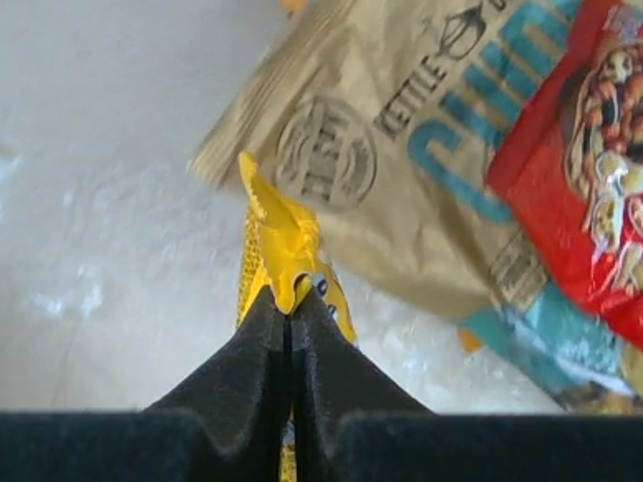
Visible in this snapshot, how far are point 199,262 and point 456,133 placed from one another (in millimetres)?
142

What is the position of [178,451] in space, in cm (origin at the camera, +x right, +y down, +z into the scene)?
(-0.8, 1.1, 3.4)

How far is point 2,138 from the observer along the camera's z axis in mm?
327

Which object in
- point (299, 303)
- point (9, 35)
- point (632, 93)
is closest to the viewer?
point (299, 303)

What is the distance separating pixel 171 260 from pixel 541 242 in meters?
0.18

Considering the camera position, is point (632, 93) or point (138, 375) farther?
point (138, 375)

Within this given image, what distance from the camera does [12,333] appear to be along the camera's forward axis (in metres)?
0.33

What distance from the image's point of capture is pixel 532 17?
267 mm

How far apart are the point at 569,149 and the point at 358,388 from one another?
0.588 feet

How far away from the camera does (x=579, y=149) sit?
0.24m

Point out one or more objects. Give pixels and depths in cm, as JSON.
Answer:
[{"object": "yellow packet", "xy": [280, 239], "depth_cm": 13.8}, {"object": "tan-gold bag", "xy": [449, 40], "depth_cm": 26.4}]

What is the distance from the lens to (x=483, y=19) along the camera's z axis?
264 millimetres

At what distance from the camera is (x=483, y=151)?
27.1 cm

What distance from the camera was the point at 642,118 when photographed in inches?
9.48

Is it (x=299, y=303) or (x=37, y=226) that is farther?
(x=37, y=226)

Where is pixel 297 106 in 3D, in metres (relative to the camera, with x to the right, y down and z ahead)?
(-0.010, -0.053, 0.259)

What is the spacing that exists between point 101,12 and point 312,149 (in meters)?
0.15

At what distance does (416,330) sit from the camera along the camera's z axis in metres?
0.33
